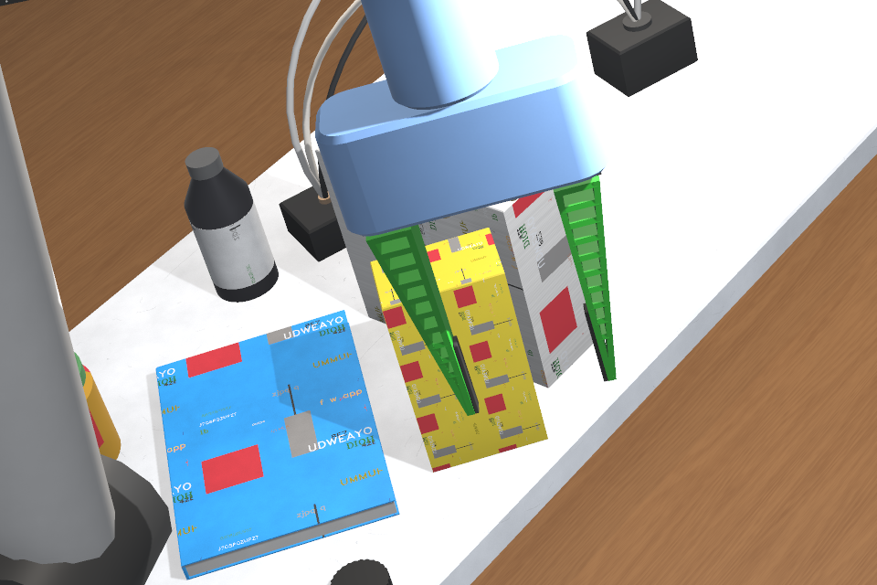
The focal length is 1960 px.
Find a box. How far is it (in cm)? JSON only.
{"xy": [483, 351], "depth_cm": 144.7}
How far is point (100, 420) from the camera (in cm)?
157.2
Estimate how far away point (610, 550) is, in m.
2.66
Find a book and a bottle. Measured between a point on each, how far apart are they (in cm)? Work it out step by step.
Book: at (271, 445), depth ≈ 155.2 cm
Bottle: at (227, 228), depth ≈ 168.6 cm
Difference across the image ≈ 18.2 cm
Depth difference = 168.6 - 155.2 = 13.4 cm
Total distance = √(difference across the image² + depth difference²) = √(18.2² + 13.4²) = 22.6 cm
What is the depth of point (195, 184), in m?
1.68
